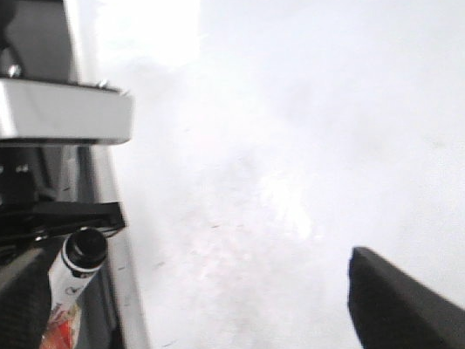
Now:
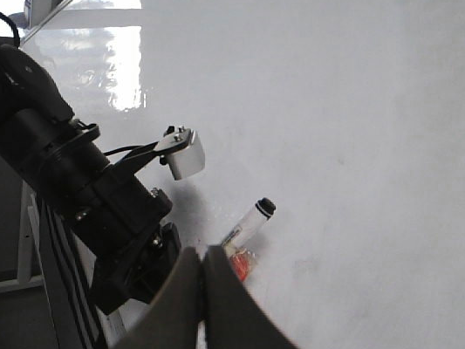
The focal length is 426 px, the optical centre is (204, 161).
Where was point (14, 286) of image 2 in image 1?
hidden
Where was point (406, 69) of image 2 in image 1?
out of view
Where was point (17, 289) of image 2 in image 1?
hidden
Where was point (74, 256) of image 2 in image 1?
hidden
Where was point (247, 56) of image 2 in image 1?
[324, 3]
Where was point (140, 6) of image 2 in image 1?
out of view
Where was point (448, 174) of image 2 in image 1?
out of view
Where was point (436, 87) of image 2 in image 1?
out of view
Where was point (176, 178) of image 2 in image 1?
moved
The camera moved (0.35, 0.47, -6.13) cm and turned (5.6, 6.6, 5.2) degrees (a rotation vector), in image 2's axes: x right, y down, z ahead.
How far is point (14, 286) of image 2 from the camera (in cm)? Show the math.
Match in image 1: hidden, so can't triangulate
Depth: about 125.7 cm
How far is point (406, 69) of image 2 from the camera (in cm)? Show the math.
Match in image 1: out of view, so can't triangulate
Depth: about 36.9 cm
